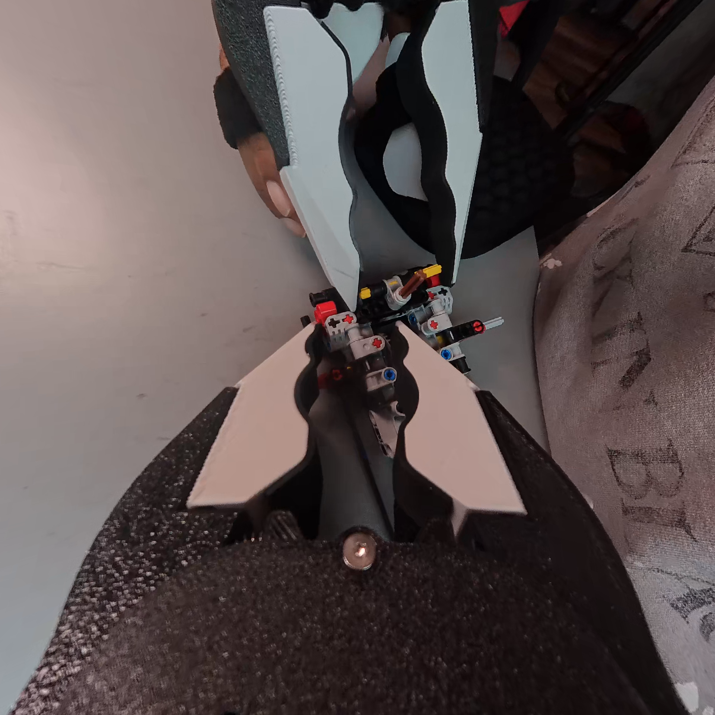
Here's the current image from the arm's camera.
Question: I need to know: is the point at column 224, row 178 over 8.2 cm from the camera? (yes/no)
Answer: Yes

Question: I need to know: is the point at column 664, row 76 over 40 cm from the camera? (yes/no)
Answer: Yes

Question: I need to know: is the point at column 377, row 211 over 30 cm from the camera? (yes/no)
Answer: No

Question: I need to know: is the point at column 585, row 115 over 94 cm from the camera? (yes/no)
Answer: No

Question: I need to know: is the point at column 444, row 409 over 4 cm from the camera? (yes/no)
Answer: Yes

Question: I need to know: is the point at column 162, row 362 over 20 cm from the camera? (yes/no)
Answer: No

